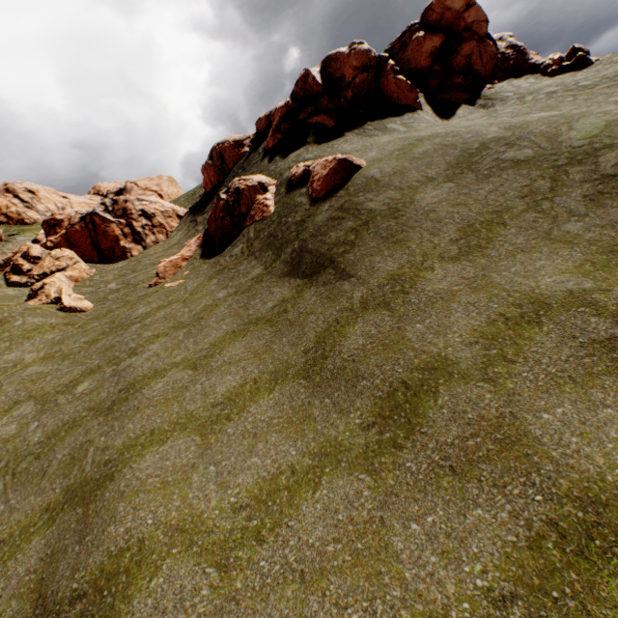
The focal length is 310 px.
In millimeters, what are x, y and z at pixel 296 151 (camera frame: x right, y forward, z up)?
(-815, 20859, 10658)

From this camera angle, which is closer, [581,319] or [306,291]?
[581,319]

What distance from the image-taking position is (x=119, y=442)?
8.48 metres

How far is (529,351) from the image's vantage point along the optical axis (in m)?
6.62

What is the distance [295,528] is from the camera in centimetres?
543

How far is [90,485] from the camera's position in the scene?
7.76 metres

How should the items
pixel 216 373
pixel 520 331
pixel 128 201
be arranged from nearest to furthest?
pixel 520 331 → pixel 216 373 → pixel 128 201

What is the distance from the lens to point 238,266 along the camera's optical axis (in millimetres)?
16156

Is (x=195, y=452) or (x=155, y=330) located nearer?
(x=195, y=452)

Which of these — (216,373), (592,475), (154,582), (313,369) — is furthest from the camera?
(216,373)

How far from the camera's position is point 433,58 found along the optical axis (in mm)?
25281

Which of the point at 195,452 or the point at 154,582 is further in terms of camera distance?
the point at 195,452

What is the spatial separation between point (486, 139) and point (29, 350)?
24155 millimetres

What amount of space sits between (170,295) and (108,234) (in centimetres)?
1600

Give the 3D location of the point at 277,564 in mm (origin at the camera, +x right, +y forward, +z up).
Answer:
(-515, 5066, -4188)

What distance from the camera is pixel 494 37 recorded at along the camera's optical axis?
26875mm

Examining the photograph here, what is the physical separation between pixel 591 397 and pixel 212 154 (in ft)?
112

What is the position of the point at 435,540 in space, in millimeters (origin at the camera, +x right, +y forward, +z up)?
(1946, 4734, -3543)

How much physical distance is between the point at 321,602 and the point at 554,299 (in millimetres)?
7698

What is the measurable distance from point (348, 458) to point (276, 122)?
2464 cm

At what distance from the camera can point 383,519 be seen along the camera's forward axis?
5.15 meters

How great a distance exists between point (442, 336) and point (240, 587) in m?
6.29

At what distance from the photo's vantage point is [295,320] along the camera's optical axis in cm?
1059
